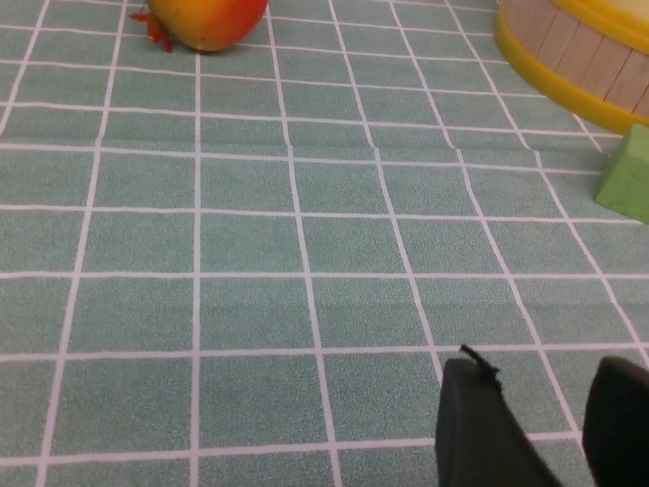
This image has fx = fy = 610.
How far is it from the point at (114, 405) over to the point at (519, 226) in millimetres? About 208 mm.
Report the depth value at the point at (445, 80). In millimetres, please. About 398 mm.
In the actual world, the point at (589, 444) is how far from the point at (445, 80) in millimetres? About 320 mm.
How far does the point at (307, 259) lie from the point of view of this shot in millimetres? About 270 mm.
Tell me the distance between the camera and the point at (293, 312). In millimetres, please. About 250 mm.
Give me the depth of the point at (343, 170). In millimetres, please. About 317 mm.
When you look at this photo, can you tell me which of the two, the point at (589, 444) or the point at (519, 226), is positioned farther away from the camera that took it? The point at (519, 226).
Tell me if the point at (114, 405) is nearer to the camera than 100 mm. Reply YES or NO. NO.
